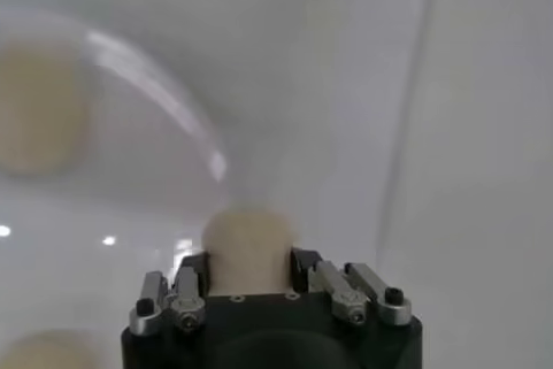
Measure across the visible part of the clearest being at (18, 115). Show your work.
True span ≈ 8.7 cm
Endpoints: (9, 170), (31, 49)
Span in the image = √((31 - 9)² + (170 - 49)²) = 123 px
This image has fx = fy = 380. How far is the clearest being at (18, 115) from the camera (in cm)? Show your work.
Depth = focal length · true span / span in the image = 380 · 8.7 / 123 = 26.9 cm
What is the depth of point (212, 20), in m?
0.34
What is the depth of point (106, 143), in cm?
29.5
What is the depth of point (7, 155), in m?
0.27
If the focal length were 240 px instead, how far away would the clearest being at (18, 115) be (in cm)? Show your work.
Depth = focal length · true span / span in the image = 240 · 8.7 / 123 = 17.0 cm
